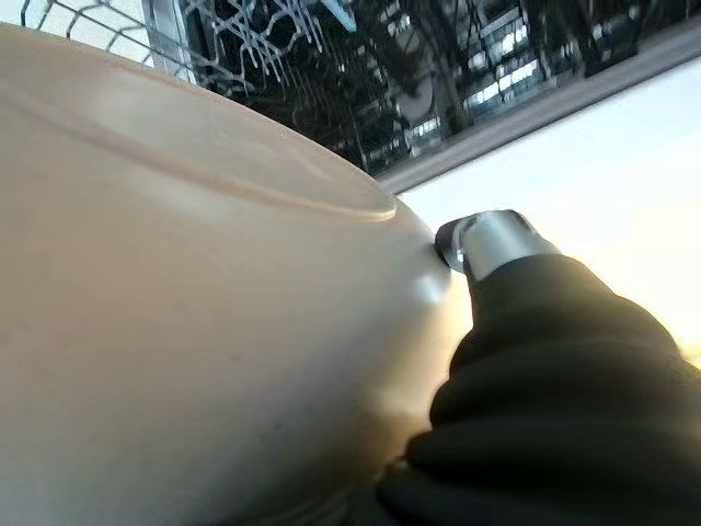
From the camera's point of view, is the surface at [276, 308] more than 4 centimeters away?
yes
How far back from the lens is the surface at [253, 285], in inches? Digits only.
2.6
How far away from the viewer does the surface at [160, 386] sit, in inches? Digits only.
2.1
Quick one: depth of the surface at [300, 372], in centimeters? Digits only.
6.5
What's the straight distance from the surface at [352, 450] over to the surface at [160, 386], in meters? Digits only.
0.037
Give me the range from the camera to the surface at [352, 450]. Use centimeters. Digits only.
6.5
